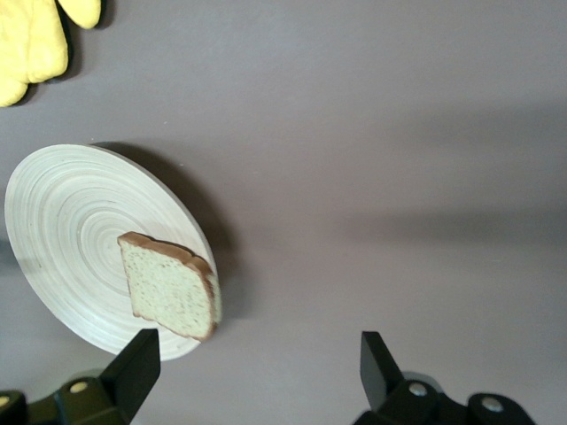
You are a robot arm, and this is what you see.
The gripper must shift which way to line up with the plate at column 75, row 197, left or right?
Left
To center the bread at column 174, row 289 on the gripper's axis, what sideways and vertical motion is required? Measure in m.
0.113 m to the left and 0.052 m down
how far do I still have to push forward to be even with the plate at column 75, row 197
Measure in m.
Around 0.259 m
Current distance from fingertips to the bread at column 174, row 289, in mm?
Around 252 mm
